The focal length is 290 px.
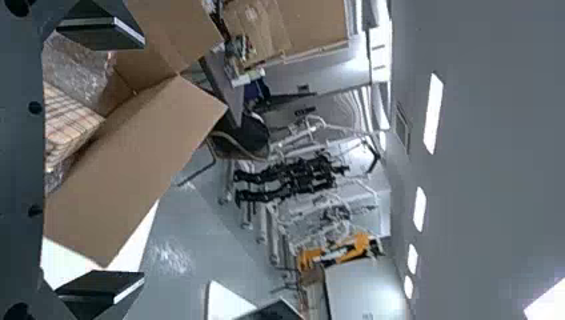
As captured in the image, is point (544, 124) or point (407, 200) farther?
point (407, 200)

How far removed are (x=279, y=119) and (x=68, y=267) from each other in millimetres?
4963

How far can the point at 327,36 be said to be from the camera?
11.695 feet

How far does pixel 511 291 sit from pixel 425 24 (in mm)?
3320

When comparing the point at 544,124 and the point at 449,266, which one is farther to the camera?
the point at 449,266

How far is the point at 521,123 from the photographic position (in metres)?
2.46

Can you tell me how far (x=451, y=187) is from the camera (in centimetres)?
399.5

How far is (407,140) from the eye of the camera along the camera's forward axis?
5.35m

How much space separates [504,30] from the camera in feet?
7.98

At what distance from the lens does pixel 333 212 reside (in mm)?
4342

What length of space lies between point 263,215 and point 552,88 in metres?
3.36

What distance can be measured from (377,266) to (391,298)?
78.1cm

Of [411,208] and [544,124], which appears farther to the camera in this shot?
[411,208]

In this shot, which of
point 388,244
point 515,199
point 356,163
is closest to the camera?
point 515,199

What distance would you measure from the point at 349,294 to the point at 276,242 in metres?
3.71

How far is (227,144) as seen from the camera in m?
1.94

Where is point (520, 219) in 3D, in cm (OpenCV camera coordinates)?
(221.0, 57.2, 270.9)

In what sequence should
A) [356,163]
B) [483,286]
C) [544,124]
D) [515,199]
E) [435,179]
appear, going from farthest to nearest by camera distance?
[356,163], [435,179], [483,286], [515,199], [544,124]

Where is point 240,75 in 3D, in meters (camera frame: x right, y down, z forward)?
(-0.259, -0.471, 1.631)

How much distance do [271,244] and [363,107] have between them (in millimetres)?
3306

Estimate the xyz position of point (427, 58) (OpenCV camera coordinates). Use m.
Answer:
(1.927, -1.383, 3.940)

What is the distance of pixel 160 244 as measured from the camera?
197.5cm

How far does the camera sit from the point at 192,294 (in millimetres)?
2179
